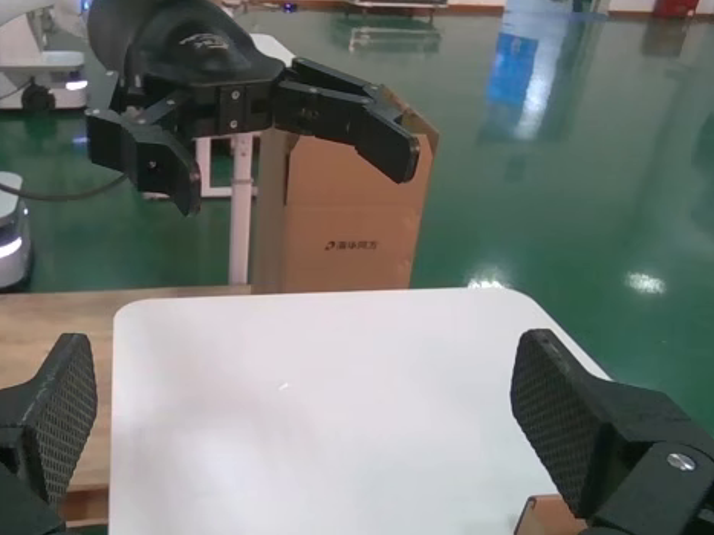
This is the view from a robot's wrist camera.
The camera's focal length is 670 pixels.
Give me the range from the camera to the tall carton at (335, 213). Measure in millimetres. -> Its depth is about 1314 millimetres.
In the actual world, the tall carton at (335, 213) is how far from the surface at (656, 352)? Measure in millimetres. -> They're about 1688 millimetres apart.
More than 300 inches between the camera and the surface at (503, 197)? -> No.
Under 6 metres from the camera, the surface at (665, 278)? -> Yes.
